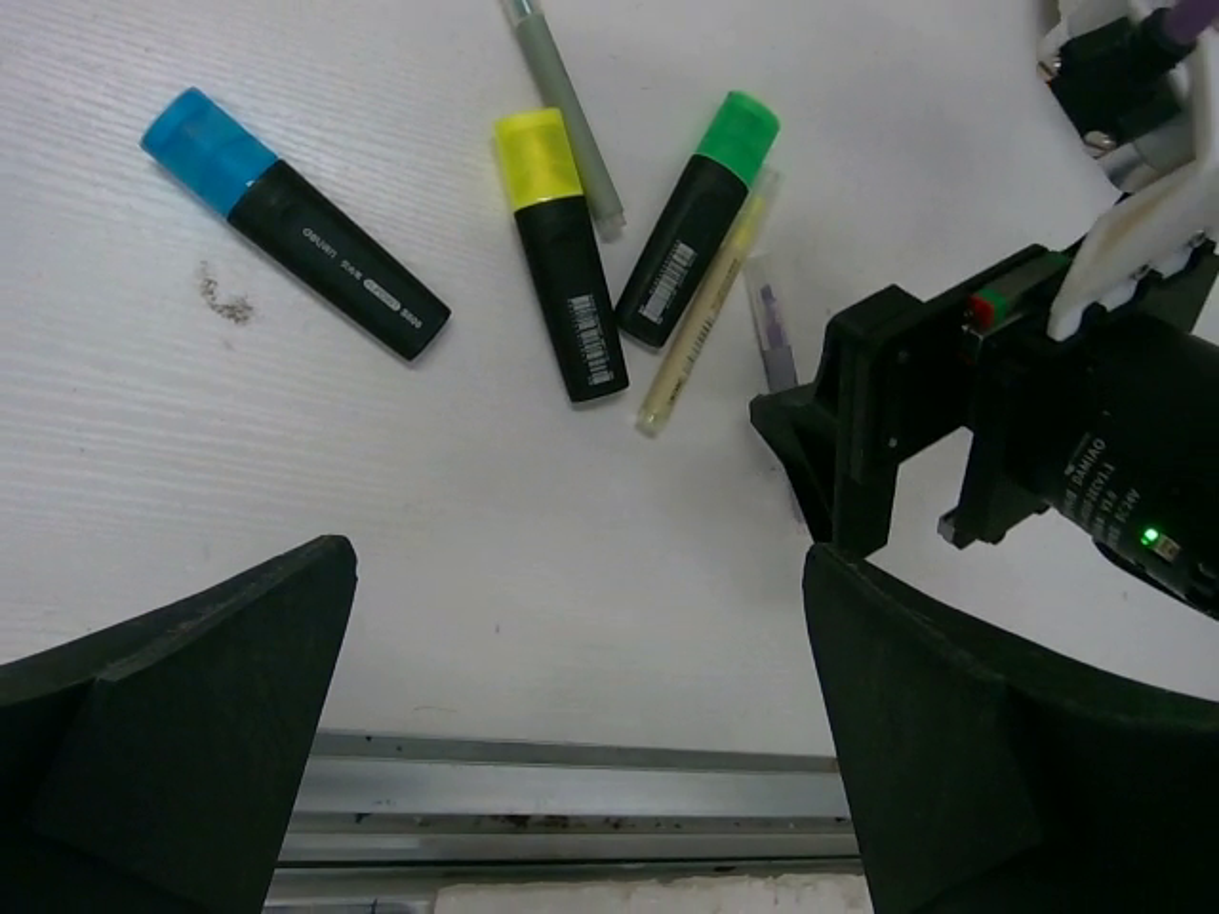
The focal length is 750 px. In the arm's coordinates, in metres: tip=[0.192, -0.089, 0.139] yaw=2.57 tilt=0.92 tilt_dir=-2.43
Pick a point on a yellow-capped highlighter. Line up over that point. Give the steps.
Yellow-capped highlighter: at (547, 200)
Where the gripper would land: (461, 509)
Offset right in the picture ~ 0.028 m
Offset up in the picture ~ 0.111 m
Picture right, in the arm's axes = (cos(yaw), sin(yaw)) = (cos(2.57), sin(2.57)) = (-0.841, 0.541)
Picture up, in the arm's axes = (-sin(yaw), cos(yaw)) = (-0.541, -0.841)
Move = offset right * picture right + offset up * picture up = 0.028 * (-0.841, 0.541) + 0.111 * (-0.541, -0.841) = (-0.084, -0.078) m
New position = tip + move = (0.192, -0.089) + (-0.084, -0.078) = (0.108, -0.167) m
Distance to move = sqrt((-0.084)**2 + (-0.078)**2) = 0.115 m
Lined up before the move (within 0.02 m)? 0.115 >= 0.02, so no
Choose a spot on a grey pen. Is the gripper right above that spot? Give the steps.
Grey pen: at (612, 218)
Where the gripper would land: (461, 509)
Offset right in the picture ~ 0.055 m
Offset up in the picture ~ 0.110 m
Picture right, in the arm's axes = (cos(yaw), sin(yaw)) = (cos(2.57), sin(2.57)) = (-0.841, 0.541)
Picture up, in the arm's axes = (-sin(yaw), cos(yaw)) = (-0.541, -0.841)
Move = offset right * picture right + offset up * picture up = 0.055 * (-0.841, 0.541) + 0.110 * (-0.541, -0.841) = (-0.106, -0.063) m
New position = tip + move = (0.192, -0.089) + (-0.106, -0.063) = (0.086, -0.152) m
Distance to move = sqrt((-0.106)**2 + (-0.063)**2) = 0.123 m
Lined up (within 0.02 m)? 0.123 >= 0.02, so no
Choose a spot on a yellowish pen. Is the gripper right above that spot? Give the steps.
Yellowish pen: at (679, 362)
Where the gripper would land: (461, 509)
Offset right in the picture ~ 0.082 m
Offset up in the picture ~ 0.056 m
Picture right, in the arm's axes = (cos(yaw), sin(yaw)) = (cos(2.57), sin(2.57)) = (-0.841, 0.541)
Picture up, in the arm's axes = (-sin(yaw), cos(yaw)) = (-0.541, -0.841)
Move = offset right * picture right + offset up * picture up = 0.082 * (-0.841, 0.541) + 0.056 * (-0.541, -0.841) = (-0.099, -0.003) m
New position = tip + move = (0.192, -0.089) + (-0.099, -0.003) = (0.093, -0.092) m
Distance to move = sqrt((-0.099)**2 + (-0.003)**2) = 0.099 m
Lined up (within 0.02 m)? 0.099 >= 0.02, so no
